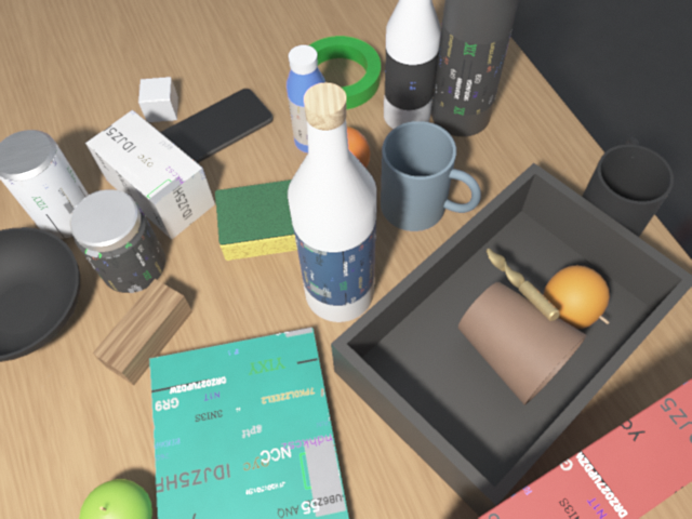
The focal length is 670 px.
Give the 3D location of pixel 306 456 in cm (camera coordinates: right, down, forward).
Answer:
(-3.7, 18.5, 62.6)

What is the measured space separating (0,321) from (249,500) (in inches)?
13.52

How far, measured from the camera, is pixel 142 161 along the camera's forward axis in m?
0.739

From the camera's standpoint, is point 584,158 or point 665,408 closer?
point 665,408

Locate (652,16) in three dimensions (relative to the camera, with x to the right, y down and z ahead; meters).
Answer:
(0.912, -0.722, 1.990)

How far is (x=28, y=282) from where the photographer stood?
746 mm

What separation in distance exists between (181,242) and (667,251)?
551mm

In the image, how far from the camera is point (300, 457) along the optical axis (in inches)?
24.64

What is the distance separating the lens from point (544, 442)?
57.4 centimetres

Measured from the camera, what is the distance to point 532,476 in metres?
0.633

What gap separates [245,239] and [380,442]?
10.08 inches

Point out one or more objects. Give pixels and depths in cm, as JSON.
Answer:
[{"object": "jar", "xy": [118, 240], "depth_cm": 65.4}, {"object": "cup", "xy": [518, 340], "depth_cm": 61.4}, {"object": "box", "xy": [152, 173], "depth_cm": 73.0}]

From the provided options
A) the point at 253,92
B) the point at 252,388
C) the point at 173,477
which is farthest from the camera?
the point at 253,92

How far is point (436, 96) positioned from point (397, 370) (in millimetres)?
341

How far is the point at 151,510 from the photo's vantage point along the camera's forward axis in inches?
23.76

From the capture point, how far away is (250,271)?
29.53 inches

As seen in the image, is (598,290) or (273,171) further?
(273,171)

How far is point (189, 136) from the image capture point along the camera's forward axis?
0.838 metres
